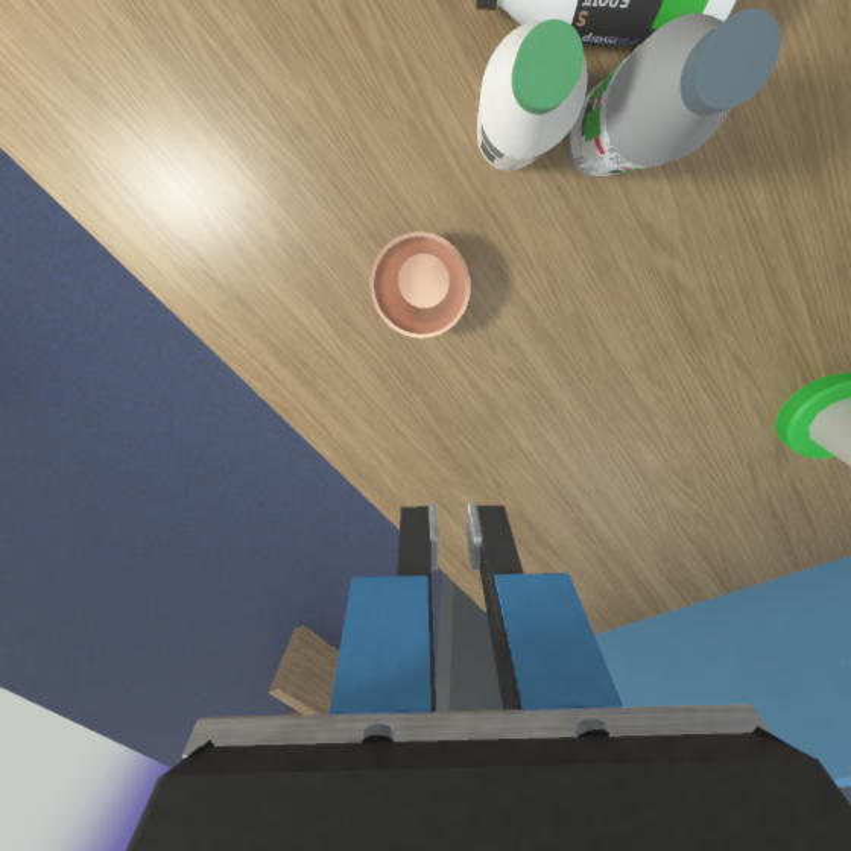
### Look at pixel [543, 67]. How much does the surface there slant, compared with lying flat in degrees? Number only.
0

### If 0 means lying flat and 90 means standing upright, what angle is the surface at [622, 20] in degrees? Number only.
53

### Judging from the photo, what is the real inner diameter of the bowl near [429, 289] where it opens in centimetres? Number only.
8.1

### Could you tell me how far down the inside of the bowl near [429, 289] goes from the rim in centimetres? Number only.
3.4

